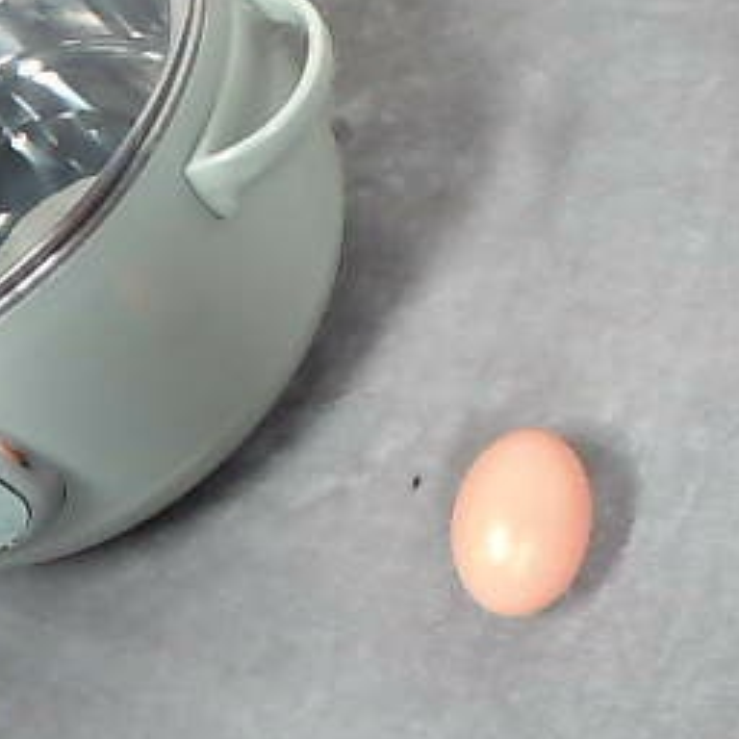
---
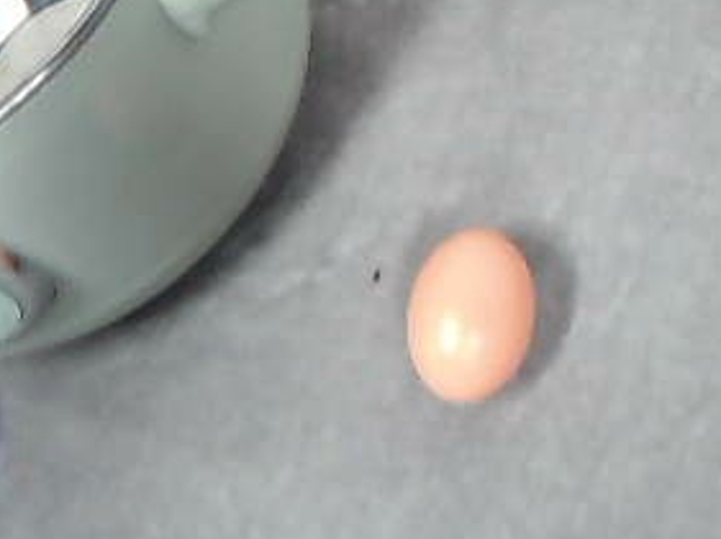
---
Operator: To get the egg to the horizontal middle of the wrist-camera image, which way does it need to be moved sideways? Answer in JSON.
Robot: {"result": "left"}
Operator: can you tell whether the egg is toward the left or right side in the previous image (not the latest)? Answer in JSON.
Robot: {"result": "right"}
